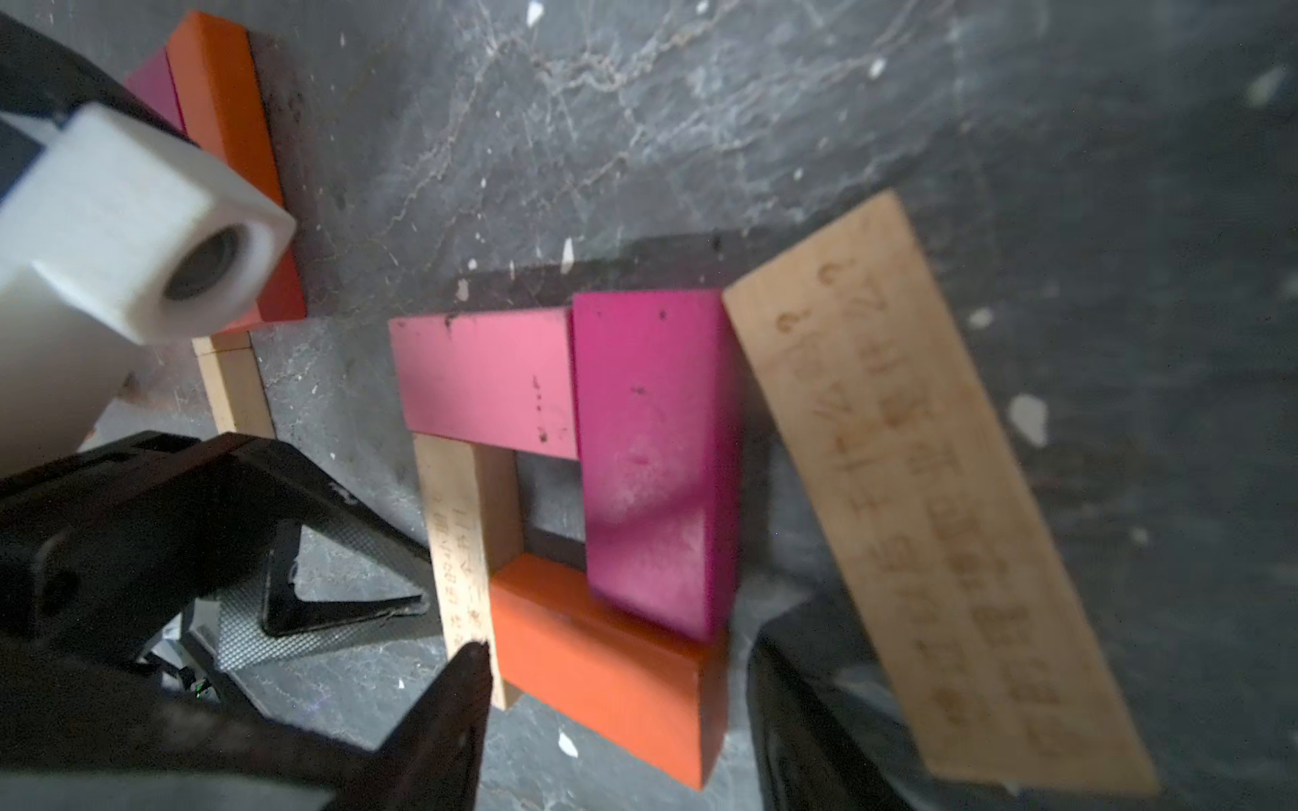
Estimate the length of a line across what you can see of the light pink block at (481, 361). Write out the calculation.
Physical span: about 2.8 cm
Edge pixels: (479, 313), (486, 444)
Apparent span = sqrt((486 - 479)^2 + (444 - 313)^2) = 131 px
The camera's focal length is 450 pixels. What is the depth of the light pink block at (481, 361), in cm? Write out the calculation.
Depth = focal length * physical span / apparent span = 450 * 2.8 / 131 = 9.6 cm
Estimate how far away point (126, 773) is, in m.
0.064
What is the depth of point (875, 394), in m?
0.061
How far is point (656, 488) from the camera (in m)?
0.084
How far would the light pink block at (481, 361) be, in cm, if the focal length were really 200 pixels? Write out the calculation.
Depth = focal length * physical span / apparent span = 200 * 2.8 / 131 = 4.3 cm
